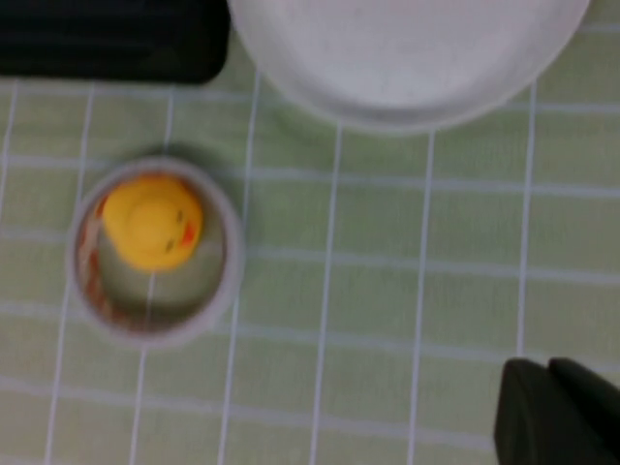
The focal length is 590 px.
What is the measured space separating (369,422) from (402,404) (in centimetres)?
1.9

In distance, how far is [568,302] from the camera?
28.6 centimetres

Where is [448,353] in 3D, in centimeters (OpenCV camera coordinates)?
(6.9, 5.3, 29.1)

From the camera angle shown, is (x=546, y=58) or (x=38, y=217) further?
(x=38, y=217)

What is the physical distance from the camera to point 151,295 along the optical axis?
316mm

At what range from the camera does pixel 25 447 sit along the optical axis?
319mm

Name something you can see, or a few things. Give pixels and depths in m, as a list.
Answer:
- plate (407, 49): 0.311 m
- rack (107, 39): 0.300 m

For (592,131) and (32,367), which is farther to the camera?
(32,367)

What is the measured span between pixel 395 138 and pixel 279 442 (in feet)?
0.549

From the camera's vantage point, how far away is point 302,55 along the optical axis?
319 millimetres

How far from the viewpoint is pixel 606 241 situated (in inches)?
11.27

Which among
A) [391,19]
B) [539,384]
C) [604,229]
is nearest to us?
[539,384]

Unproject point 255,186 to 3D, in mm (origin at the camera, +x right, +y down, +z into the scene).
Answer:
(-28, -32, 315)

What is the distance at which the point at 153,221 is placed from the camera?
28.0cm

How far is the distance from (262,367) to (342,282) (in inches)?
2.39

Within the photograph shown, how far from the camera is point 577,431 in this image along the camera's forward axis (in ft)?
0.289

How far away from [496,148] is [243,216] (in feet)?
0.442

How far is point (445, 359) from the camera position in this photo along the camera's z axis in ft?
0.955
